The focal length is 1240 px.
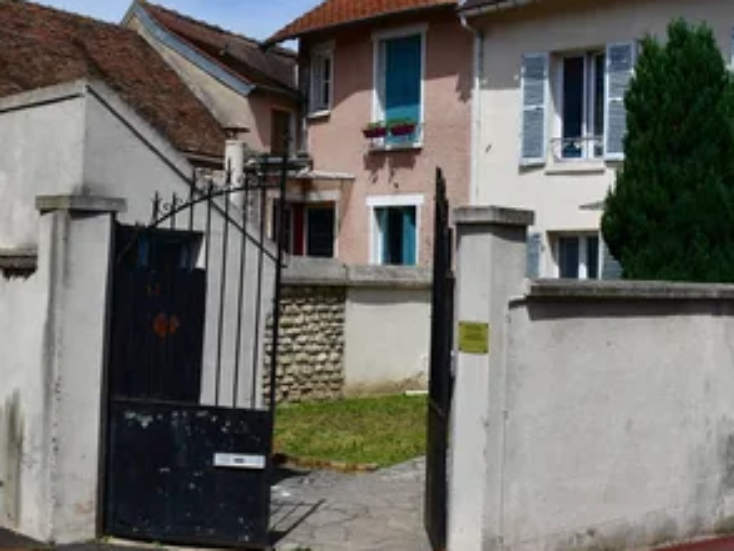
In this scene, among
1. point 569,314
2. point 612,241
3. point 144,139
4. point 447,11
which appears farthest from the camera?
point 447,11

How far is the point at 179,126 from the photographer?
20708 millimetres

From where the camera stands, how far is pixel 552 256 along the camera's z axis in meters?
18.5

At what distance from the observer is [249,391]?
10.4m

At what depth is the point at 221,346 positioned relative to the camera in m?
9.71

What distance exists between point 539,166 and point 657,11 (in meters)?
2.89

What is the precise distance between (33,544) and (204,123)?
535 inches

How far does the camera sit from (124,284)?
8.80m

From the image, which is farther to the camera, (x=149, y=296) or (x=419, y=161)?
(x=419, y=161)

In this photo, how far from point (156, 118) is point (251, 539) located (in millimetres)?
13053

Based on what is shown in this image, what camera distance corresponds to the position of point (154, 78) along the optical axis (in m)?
22.4

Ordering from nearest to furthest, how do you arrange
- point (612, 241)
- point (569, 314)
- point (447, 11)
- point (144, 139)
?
point (569, 314) < point (144, 139) < point (612, 241) < point (447, 11)

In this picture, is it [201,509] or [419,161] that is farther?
[419,161]

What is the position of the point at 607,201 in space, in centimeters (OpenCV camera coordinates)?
(298, -92, 1522)

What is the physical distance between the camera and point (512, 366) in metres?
7.86

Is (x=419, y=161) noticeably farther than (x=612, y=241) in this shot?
Yes

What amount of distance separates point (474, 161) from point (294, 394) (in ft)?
16.1

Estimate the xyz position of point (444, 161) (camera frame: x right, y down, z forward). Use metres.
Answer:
(1.28, -1.88, 20.30)

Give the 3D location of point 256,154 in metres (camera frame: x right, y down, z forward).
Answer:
(-1.90, -2.10, 21.29)

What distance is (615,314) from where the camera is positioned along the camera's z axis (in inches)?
337

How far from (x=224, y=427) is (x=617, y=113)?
34.6 feet

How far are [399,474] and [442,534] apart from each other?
355 centimetres

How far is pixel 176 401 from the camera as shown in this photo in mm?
8623
